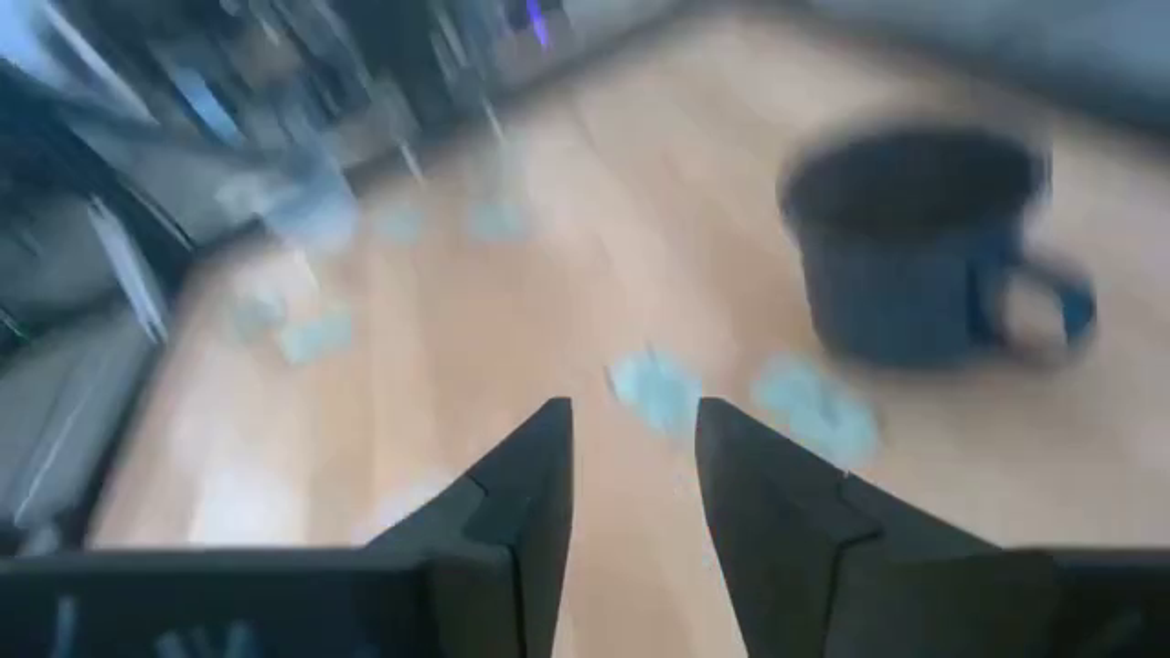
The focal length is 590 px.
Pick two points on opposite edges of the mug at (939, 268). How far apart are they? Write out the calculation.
Real size ≈ 11.0 cm
Edge pixels: (917, 127), (954, 364)
Apparent size = √((954 − 917)² + (364 − 127)²) = 240 px
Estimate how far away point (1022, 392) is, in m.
0.253
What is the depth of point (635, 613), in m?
0.251
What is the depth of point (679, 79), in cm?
53.6
